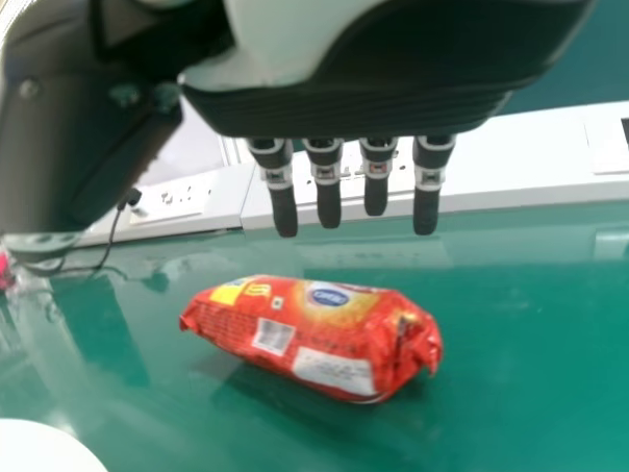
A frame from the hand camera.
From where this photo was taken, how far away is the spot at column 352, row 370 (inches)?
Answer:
The depth is 5.6 in.
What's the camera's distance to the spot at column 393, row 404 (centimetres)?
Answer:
15.9 cm from the camera.
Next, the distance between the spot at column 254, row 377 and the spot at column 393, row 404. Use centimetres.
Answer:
I get 8.0 cm.
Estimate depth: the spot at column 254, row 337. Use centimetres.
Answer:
Approximately 18.2 cm.
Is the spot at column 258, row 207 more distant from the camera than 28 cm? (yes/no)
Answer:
Yes.
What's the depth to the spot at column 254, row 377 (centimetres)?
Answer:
20.3 cm from the camera.
